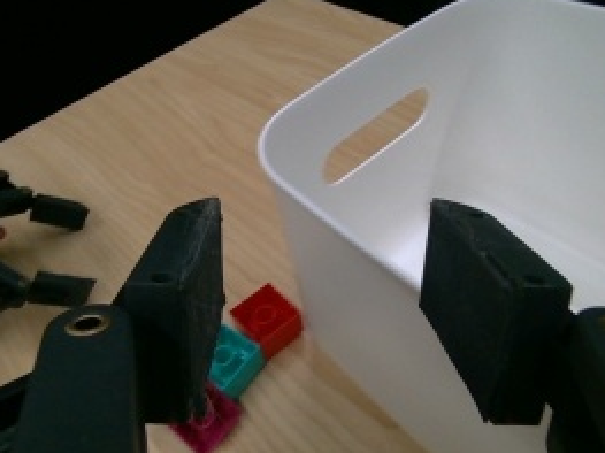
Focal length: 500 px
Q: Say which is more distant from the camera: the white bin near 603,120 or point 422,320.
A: The white bin near 603,120.
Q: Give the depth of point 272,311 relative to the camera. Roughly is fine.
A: 12 inches.
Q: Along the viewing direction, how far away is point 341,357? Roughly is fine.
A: 11 inches.
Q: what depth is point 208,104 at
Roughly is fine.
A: 20 inches.
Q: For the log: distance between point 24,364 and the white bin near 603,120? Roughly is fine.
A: 15 inches.
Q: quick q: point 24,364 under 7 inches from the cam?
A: Nope.
